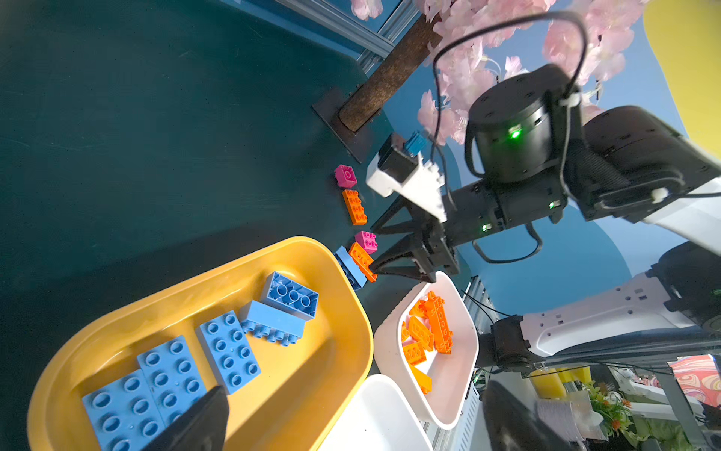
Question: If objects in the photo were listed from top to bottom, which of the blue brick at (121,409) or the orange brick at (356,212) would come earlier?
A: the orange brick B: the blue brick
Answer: A: the orange brick

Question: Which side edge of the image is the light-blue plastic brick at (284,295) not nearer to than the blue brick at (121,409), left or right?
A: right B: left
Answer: B: left

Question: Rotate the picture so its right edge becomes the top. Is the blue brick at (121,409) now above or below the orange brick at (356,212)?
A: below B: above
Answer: A: below

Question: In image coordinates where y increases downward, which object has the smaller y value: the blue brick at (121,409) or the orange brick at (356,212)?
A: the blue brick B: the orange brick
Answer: B: the orange brick

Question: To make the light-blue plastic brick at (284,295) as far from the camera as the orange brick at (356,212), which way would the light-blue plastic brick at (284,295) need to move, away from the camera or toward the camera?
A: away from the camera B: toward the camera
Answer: A: away from the camera

